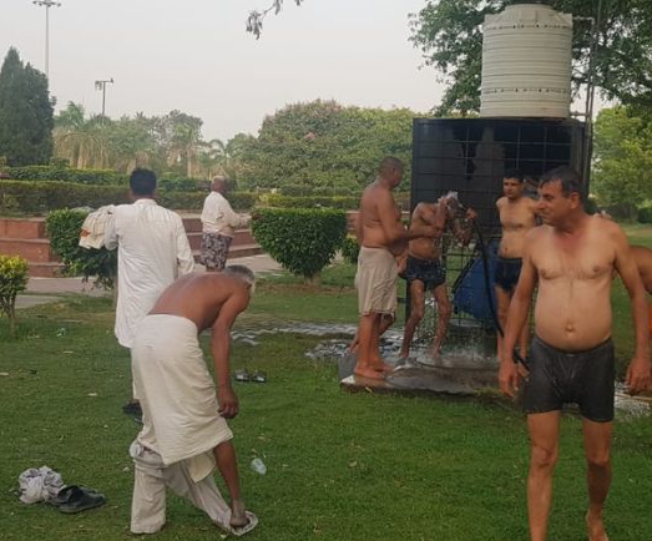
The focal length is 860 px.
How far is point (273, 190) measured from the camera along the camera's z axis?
40.8 metres

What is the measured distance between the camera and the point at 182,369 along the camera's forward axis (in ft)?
12.3

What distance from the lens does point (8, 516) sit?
4184 mm

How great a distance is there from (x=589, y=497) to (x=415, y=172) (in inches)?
177

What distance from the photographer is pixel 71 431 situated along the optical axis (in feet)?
18.3

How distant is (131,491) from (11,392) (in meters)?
2.41

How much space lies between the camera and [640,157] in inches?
1718

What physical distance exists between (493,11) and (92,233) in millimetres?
8834

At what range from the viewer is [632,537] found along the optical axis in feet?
13.4

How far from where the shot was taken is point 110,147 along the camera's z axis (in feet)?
122

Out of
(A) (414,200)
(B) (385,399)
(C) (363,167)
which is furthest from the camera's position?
(C) (363,167)

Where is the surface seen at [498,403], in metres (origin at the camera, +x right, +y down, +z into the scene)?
(1.27, 0.98, 6.33)

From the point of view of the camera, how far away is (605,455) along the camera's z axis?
373 centimetres

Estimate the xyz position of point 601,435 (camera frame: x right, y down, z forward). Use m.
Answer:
(1.19, 0.71, 3.69)

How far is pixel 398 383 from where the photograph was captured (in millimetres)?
6703

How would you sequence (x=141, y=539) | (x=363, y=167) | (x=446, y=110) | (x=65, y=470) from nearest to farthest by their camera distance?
(x=141, y=539)
(x=65, y=470)
(x=446, y=110)
(x=363, y=167)

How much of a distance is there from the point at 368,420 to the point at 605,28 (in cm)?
886

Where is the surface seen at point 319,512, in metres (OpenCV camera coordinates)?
(-0.03, 1.21, 4.30)

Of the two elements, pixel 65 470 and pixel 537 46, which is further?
pixel 537 46

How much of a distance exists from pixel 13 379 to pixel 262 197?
60.8 ft

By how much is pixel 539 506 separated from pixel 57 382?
4466 millimetres

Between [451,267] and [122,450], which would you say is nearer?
[122,450]
